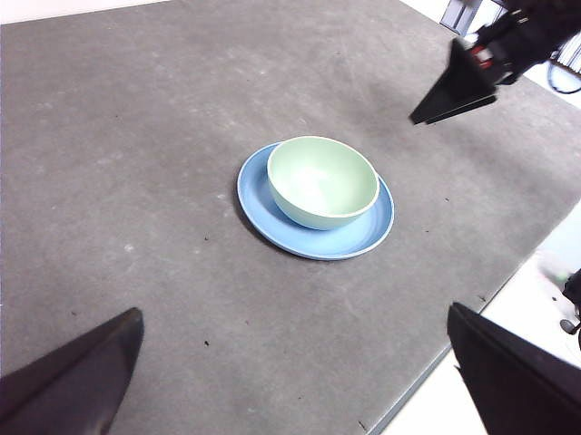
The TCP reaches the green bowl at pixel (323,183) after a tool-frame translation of 3.5 cm right, 8.0 cm down and 43.3 cm forward.
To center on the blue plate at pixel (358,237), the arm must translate right.
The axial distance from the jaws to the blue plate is 35.5 cm.
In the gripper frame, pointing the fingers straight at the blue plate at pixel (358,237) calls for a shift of 7.3 cm right and 12.7 cm down.
